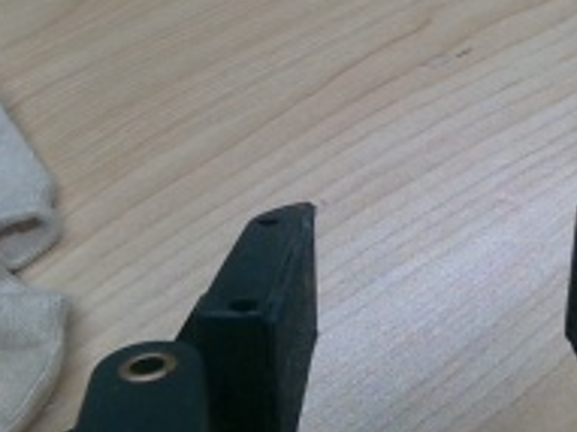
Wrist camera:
Operator: Give me the depth of the table at (496,52).
Robot: ~216 millimetres.
Operator: Give me the depth of pixel (137,140).
Robot: ~209 millimetres.
Operator: Give me the depth of pixel (478,152).
Robot: ~189 millimetres.
Operator: Give me the depth of pixel (454,1).
Robot: ~235 millimetres.
Operator: Give me the depth of pixel (512,252).
Robot: ~167 millimetres.
Operator: Give me the depth of pixel (321,303).
Robot: ~165 millimetres.
